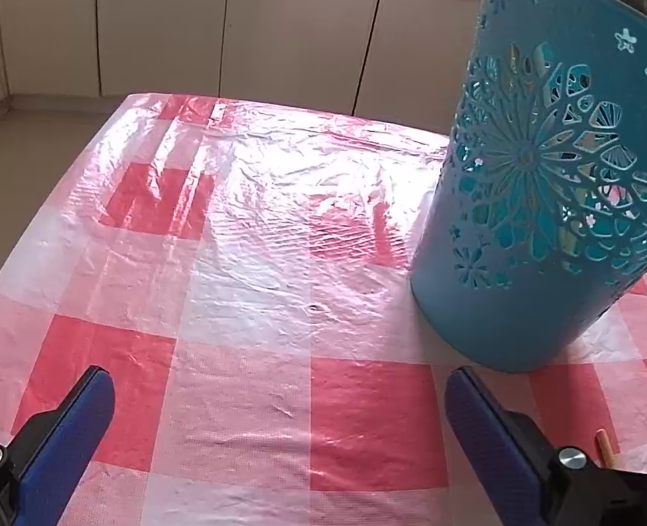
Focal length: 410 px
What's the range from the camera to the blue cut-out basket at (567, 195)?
113 millimeters.
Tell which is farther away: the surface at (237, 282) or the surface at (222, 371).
The surface at (237, 282).
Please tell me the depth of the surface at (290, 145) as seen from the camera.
273 millimeters.
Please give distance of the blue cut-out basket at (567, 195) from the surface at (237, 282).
139 millimeters.
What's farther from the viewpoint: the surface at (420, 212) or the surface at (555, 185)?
The surface at (420, 212).
